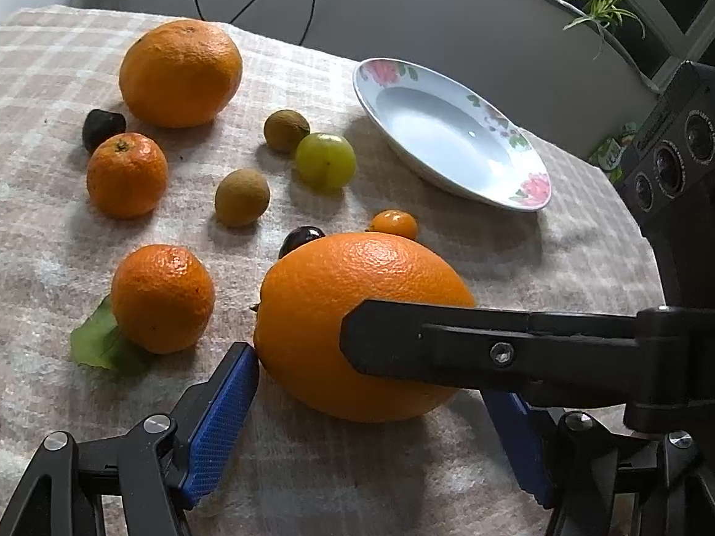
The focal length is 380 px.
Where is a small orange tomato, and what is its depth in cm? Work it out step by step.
Pixel: (394, 220)
Edge pixels: (373, 218), (418, 227)
Size in the image = √((418 − 373)² + (227 − 218)²) = 46 px
True size ≈ 2.4 cm
Distance from the camera = focal length × true size ÷ size in the image = 380 × 2.4 ÷ 46 = 19.8 cm
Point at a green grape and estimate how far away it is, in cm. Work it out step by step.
Pixel: (325, 156)
Edge pixels: (295, 161), (355, 161)
Size in the image = 355 − 295 = 60 px
True size ≈ 3.3 cm
Distance from the camera = focal length × true size ÷ size in the image = 380 × 3.3 ÷ 60 = 20.9 cm
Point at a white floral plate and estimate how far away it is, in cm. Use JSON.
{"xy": [445, 132], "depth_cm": 31.2}
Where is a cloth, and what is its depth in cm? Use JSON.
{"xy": [332, 528], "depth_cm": 10.4}
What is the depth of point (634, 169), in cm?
13.9
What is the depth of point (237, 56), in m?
0.19
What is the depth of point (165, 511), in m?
0.05
